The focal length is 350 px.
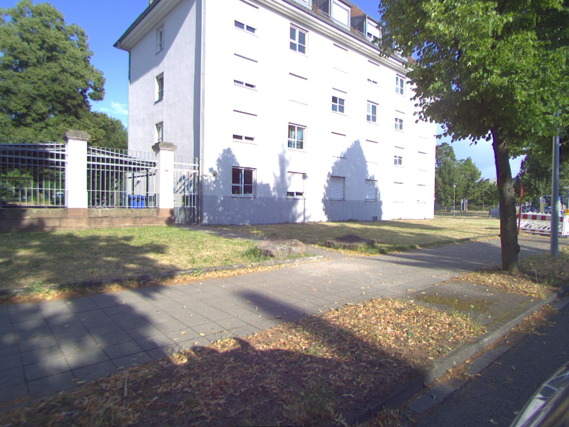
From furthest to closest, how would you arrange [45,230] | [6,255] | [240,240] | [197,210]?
1. [197,210]
2. [45,230]
3. [240,240]
4. [6,255]

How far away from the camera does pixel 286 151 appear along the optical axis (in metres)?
19.8

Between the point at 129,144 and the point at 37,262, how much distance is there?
1885 centimetres

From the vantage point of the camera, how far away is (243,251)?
8863 mm

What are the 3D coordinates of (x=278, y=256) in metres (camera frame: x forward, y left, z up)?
(8.04, 0.14, -0.94)

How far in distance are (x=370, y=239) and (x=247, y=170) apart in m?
8.19

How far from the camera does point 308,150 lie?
69.0 feet

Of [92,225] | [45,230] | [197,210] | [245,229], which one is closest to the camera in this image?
[45,230]

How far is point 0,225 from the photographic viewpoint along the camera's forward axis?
11.2 metres

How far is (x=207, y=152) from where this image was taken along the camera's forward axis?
1640 centimetres

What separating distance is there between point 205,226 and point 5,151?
8.04 meters

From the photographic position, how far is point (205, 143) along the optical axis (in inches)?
642

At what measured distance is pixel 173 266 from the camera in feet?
22.5

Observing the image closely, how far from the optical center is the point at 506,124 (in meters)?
7.29

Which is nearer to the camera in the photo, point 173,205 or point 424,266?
point 424,266

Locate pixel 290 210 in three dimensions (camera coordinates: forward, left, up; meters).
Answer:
(20.12, -0.31, 0.19)

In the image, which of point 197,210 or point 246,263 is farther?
point 197,210

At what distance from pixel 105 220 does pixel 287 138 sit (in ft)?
34.2

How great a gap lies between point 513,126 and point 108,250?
9.25 metres

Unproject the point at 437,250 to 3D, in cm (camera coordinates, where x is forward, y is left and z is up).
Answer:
(1077, -456, -107)

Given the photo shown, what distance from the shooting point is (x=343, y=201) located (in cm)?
2332

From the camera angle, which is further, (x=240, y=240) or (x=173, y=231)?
(x=173, y=231)

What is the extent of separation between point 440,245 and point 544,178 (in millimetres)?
43928
